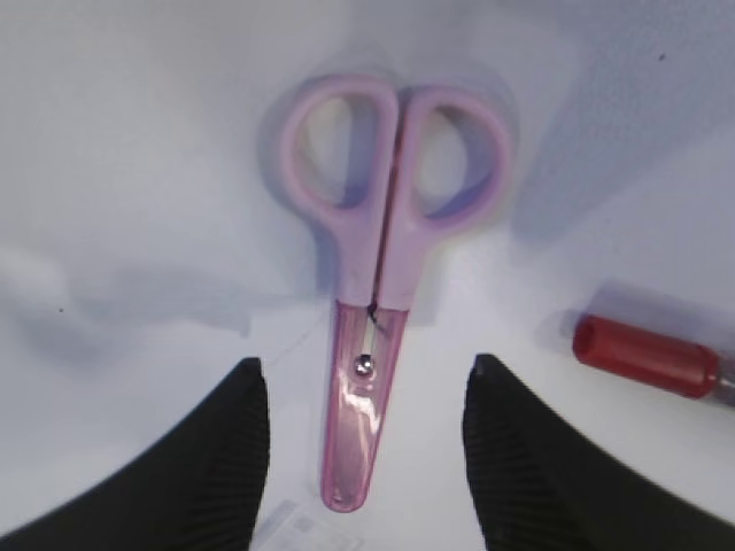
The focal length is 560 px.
Between the claim that the red glue tube is further left than the scissors and the claim that the scissors is further left than the red glue tube, which is correct, the second claim or the first claim?
A) the first claim B) the second claim

B

If the red glue tube and the scissors traded places, would the scissors then be on the left or right of the red glue tube in the photo?
A) left B) right

B

